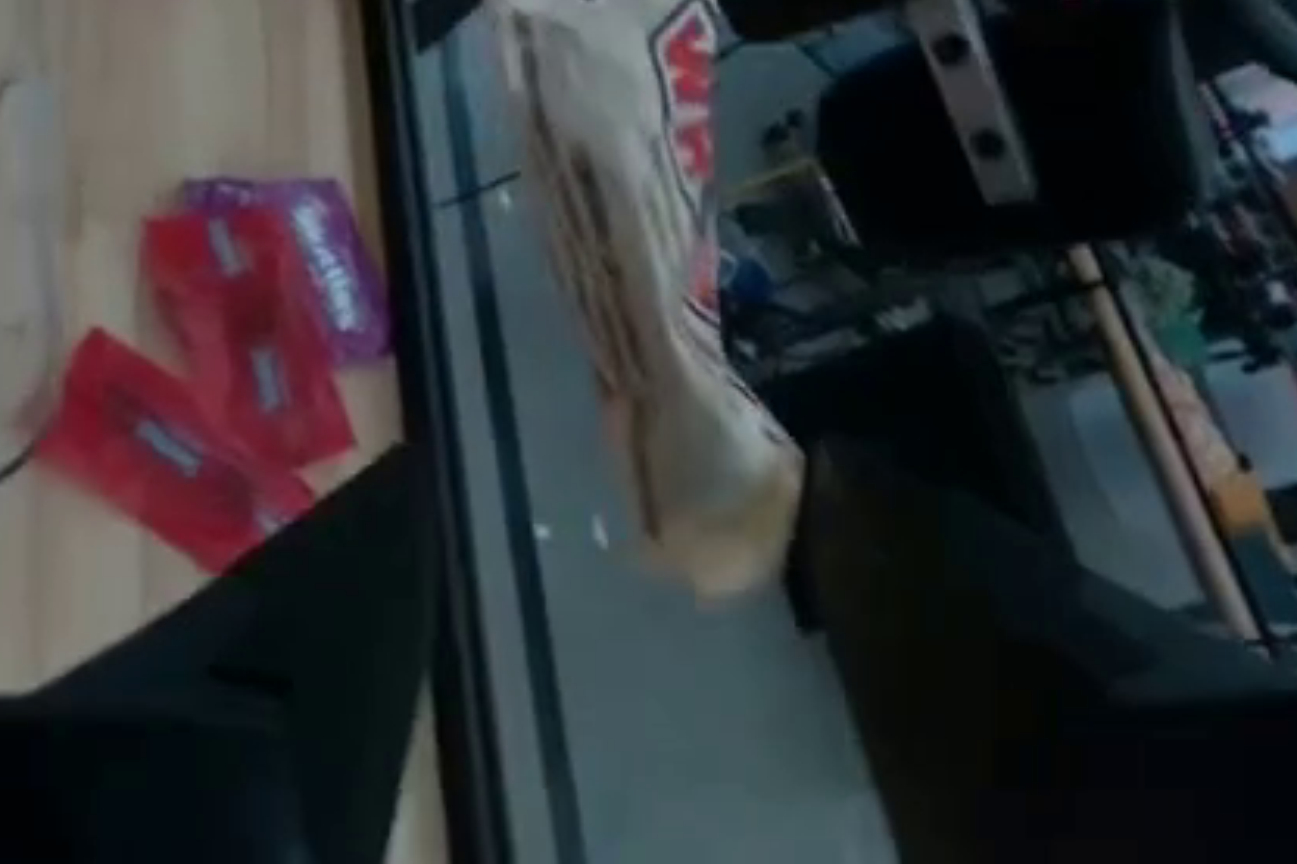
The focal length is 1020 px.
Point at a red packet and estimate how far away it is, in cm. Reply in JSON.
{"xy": [132, 438], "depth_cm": 35.9}
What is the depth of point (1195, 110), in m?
0.171
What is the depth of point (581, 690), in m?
1.751
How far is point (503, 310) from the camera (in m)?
2.059
